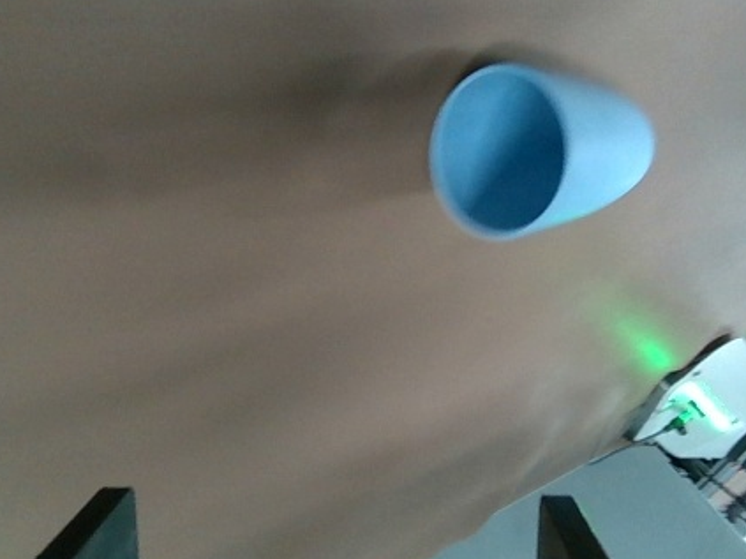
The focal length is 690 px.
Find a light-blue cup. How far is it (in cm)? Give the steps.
Position in the image: (535, 150)
Edges: (432, 175), (636, 107)
Size in pixels = √((636 − 432)² + (175 − 107)²) = 215 px
True size ≈ 11.2 cm
Distance from the camera = focal length × true size ÷ size in pixels = 690 × 11.2 ÷ 215 = 35.9 cm
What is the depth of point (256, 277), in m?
0.344
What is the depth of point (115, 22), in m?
0.223
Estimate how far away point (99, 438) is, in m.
0.364
